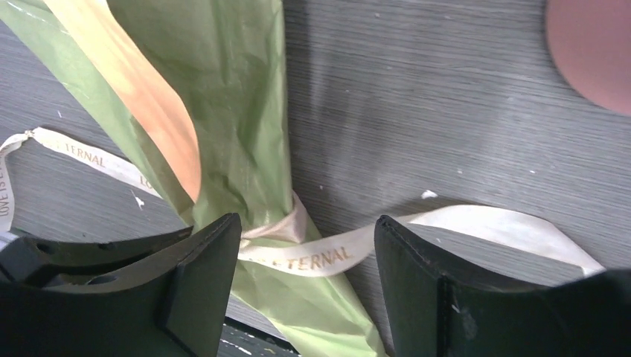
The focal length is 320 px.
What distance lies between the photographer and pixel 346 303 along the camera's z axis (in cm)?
24.4

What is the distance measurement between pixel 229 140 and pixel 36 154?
0.292m

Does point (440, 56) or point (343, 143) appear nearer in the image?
point (440, 56)

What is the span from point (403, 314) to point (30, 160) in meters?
0.440

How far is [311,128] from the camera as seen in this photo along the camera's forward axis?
25.2cm

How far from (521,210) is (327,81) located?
166mm

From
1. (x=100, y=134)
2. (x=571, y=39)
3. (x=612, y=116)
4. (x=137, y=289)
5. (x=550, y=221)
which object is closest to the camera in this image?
(x=137, y=289)

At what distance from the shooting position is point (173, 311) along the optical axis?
0.078 meters

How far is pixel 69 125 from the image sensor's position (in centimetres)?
32.7

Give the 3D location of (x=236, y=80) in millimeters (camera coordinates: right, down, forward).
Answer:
(-48, -66, 208)

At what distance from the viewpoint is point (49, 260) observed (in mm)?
143

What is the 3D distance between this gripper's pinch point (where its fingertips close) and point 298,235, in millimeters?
69

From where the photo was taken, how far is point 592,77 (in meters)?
0.173

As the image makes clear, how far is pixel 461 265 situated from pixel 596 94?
16.5 cm

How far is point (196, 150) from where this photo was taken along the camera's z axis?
20.5 cm

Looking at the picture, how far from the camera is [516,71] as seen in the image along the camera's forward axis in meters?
0.200

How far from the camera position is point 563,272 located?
0.227m

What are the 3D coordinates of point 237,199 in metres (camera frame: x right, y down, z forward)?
(-0.050, 0.012, 0.219)

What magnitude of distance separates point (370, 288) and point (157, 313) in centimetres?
23.4

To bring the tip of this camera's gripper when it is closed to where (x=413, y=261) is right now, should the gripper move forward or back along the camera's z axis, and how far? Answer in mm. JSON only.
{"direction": "back", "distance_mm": 57}

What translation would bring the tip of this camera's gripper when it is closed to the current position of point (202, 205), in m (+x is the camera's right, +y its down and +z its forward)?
(-0.070, -0.003, 0.065)

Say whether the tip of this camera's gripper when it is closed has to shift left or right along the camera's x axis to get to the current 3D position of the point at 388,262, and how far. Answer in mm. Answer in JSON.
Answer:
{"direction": "right", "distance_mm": 32}

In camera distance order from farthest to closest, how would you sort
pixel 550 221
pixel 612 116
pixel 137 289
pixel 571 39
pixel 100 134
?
pixel 100 134 > pixel 550 221 > pixel 612 116 > pixel 571 39 > pixel 137 289

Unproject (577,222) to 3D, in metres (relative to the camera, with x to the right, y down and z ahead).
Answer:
(0.179, 0.027, 0.215)

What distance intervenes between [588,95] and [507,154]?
0.053 m

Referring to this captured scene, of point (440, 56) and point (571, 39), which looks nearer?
point (571, 39)

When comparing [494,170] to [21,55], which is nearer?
[494,170]
